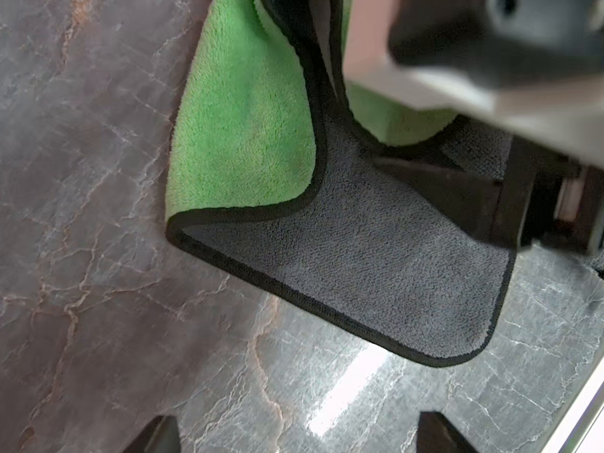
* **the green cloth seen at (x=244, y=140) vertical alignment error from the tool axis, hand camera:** up by 0.042 m
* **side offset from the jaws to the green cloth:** left by 0.030 m
